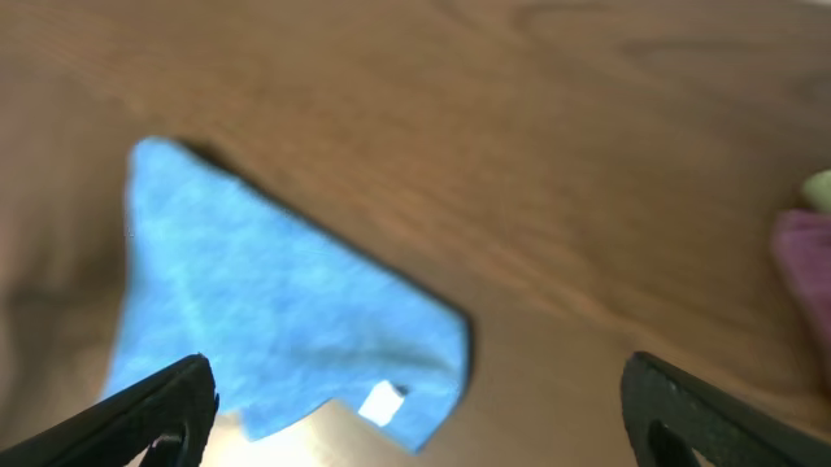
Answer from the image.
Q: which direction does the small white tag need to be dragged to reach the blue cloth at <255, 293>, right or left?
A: left
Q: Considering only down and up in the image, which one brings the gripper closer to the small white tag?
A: down
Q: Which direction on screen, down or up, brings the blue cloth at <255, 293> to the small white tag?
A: down
